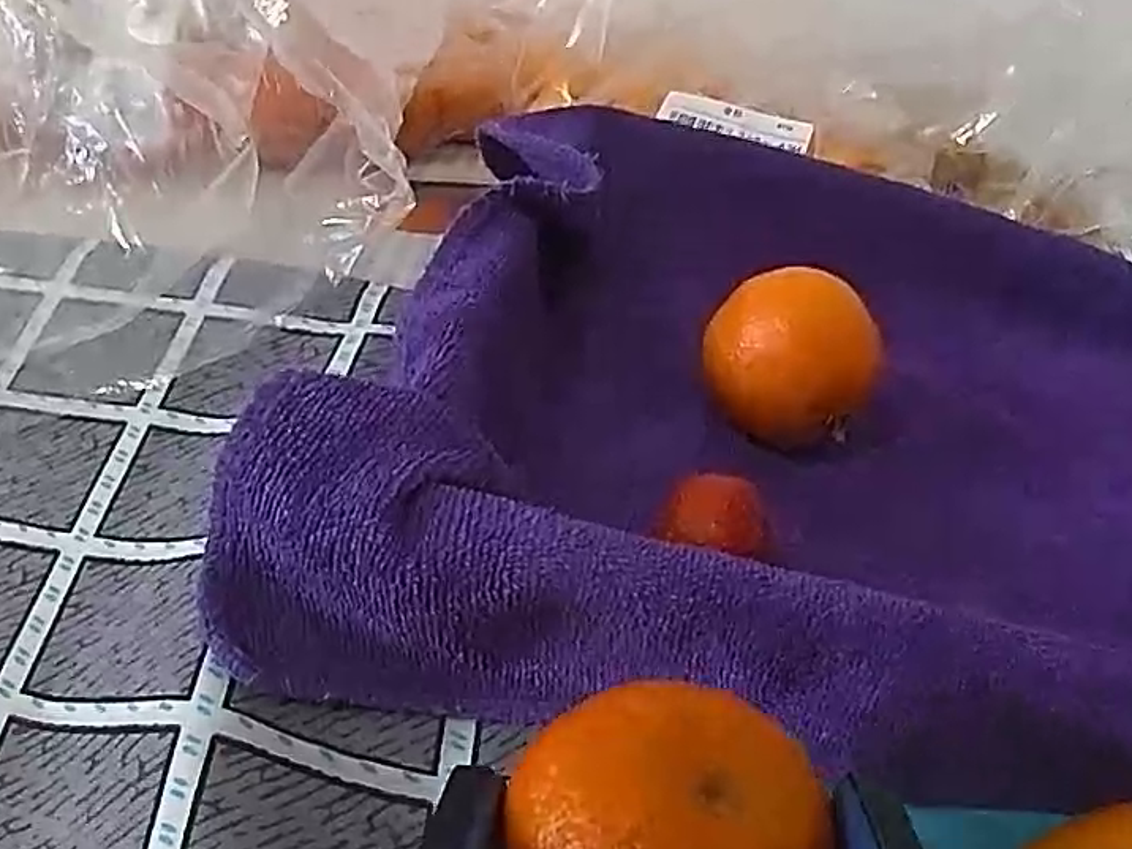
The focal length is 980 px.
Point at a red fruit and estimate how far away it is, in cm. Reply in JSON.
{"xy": [705, 508], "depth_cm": 17.7}
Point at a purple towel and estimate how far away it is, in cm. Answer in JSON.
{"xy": [1048, 585], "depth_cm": 21.6}
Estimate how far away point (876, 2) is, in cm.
34.9
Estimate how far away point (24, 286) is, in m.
0.207
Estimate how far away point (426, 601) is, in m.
0.144
